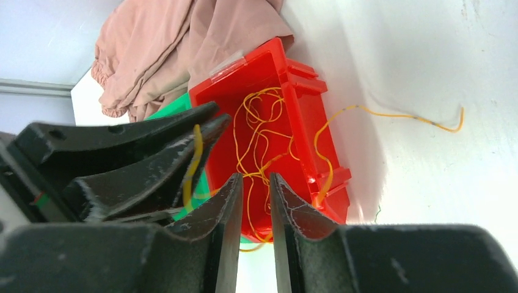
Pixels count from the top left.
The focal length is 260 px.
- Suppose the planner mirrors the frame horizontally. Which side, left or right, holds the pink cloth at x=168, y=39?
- Right.
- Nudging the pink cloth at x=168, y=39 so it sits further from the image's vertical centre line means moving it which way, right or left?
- Left.
